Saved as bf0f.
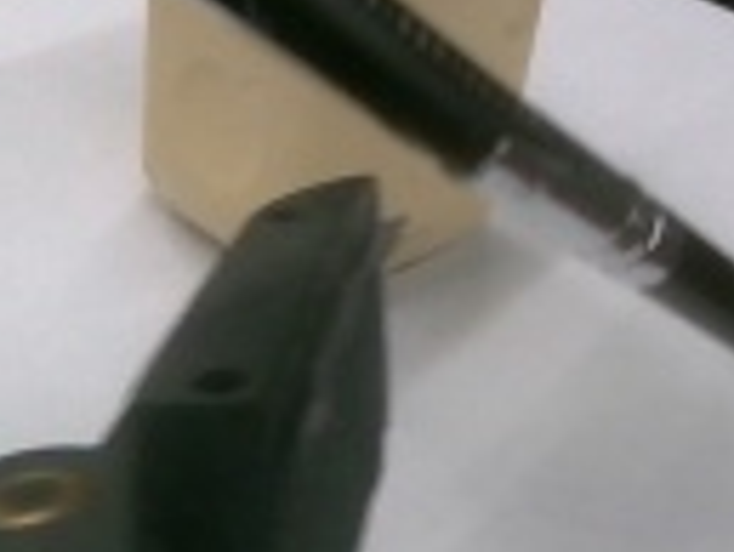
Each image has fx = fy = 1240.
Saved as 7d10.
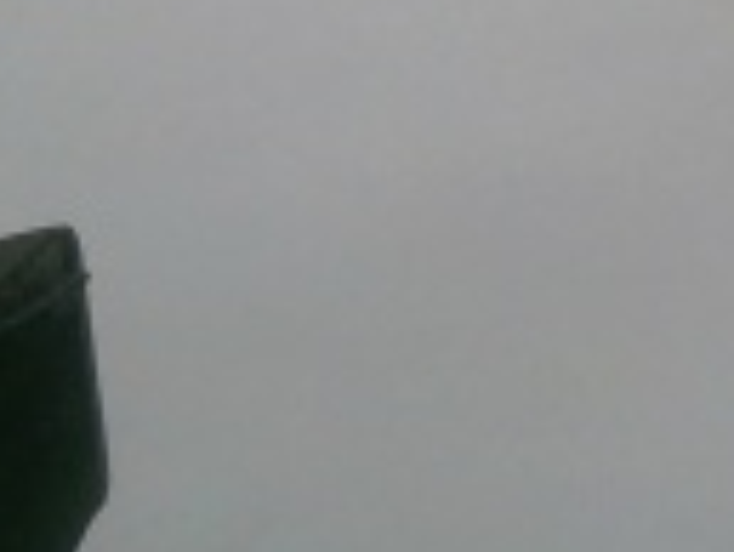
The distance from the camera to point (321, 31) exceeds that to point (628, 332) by 4.9 in.
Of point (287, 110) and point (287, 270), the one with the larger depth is point (287, 110).
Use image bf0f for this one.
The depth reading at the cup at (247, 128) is 12.1 in.
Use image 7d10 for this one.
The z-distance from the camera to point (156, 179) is 13.1 in.
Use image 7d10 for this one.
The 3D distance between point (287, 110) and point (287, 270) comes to 3.1 in.
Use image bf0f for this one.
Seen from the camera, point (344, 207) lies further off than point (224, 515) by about 1.1 in.
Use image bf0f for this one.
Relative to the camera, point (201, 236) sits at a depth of 13.6 in.
